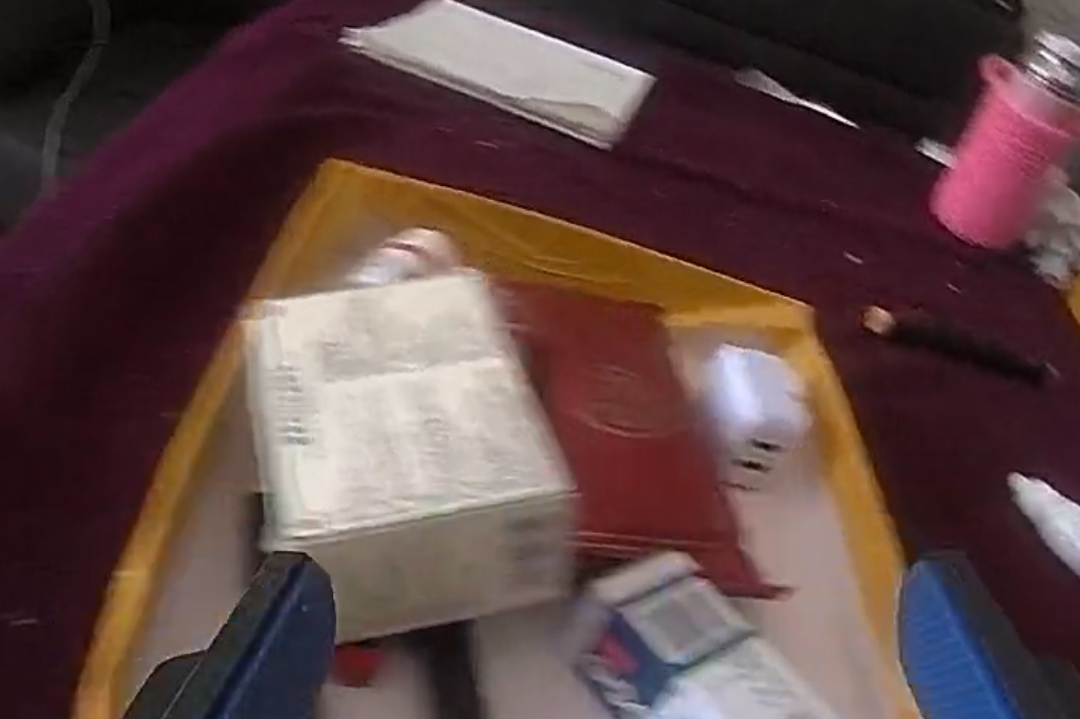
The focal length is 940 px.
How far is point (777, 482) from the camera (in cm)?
36.0
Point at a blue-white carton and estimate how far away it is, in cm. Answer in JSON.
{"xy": [711, 690], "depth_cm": 23.1}
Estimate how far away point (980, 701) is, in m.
0.084
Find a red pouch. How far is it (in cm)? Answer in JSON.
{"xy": [627, 418], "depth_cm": 32.8}
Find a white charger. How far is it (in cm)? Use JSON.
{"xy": [756, 403], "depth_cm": 34.5}
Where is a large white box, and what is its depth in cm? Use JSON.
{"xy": [400, 448], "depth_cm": 22.6}
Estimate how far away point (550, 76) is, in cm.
65.5
